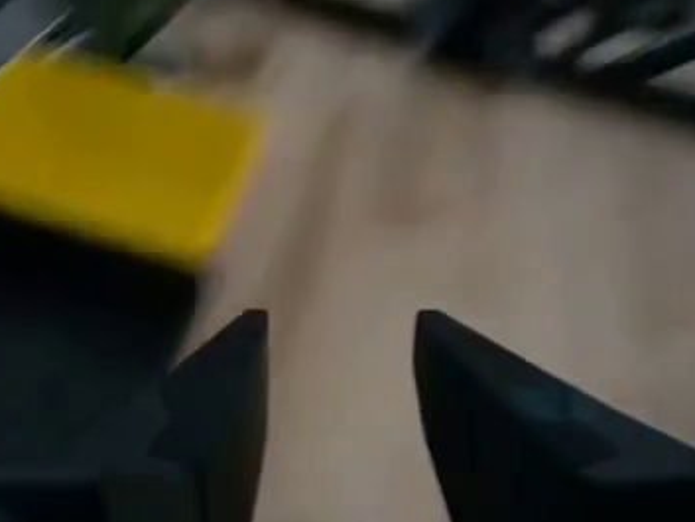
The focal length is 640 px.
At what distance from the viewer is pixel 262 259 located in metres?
0.43

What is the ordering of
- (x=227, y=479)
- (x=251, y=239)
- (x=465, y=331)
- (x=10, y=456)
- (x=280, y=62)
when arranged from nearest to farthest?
(x=227, y=479), (x=465, y=331), (x=10, y=456), (x=251, y=239), (x=280, y=62)

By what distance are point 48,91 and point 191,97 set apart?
88 millimetres

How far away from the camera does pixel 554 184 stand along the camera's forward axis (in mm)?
544

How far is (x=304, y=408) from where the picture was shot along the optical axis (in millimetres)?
369

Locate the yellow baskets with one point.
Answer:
(93, 150)

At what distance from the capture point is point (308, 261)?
43.8cm

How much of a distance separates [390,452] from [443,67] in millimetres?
398

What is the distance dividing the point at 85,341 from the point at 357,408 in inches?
6.21

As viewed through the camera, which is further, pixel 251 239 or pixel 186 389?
pixel 251 239

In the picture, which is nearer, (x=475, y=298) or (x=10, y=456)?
(x=10, y=456)

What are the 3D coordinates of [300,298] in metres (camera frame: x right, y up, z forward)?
(-0.031, -0.024, 0.416)

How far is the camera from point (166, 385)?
0.07 metres

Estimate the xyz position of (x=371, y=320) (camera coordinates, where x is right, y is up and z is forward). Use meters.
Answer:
(0.014, -0.038, 0.419)

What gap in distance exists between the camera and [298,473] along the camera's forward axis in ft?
1.14

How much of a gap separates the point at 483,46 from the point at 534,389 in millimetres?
574

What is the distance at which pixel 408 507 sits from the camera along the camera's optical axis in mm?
350

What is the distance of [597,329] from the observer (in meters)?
0.46
